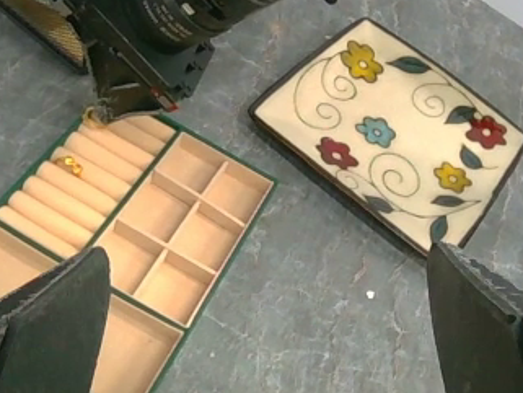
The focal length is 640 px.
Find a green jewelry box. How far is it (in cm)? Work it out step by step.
Position in the image: (136, 186)
Edges: (7, 193), (202, 308)
Apparent span = sqrt((202 - 7)^2 + (308 - 193)^2) = 226 px
True span ≈ 15.4 cm
Depth = focal length * true span / apparent span = 640 * 15.4 / 226 = 43.6 cm
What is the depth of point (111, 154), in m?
0.475
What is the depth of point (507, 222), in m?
0.584
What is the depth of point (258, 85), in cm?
59.0
